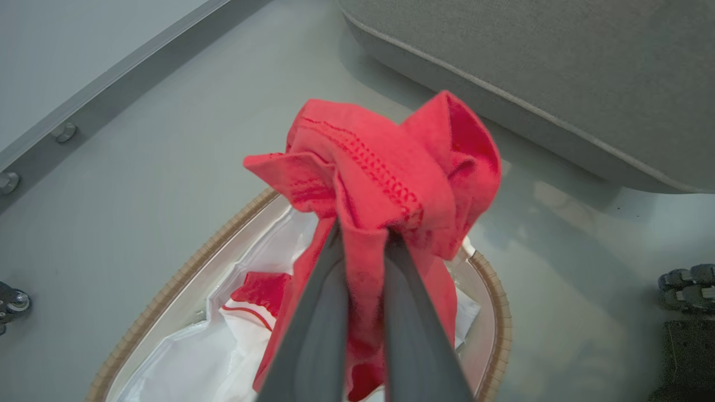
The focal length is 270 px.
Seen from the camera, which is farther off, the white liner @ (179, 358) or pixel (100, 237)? The farther one is pixel (100, 237).
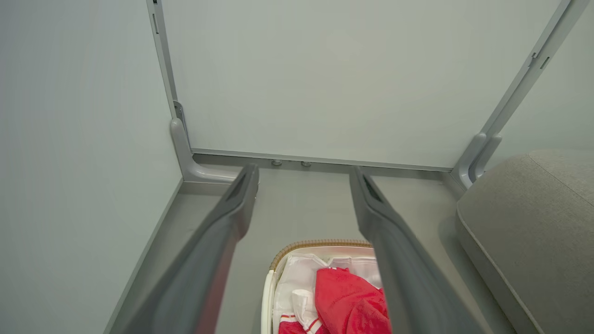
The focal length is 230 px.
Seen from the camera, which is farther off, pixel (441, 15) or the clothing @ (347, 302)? The farther one is pixel (441, 15).
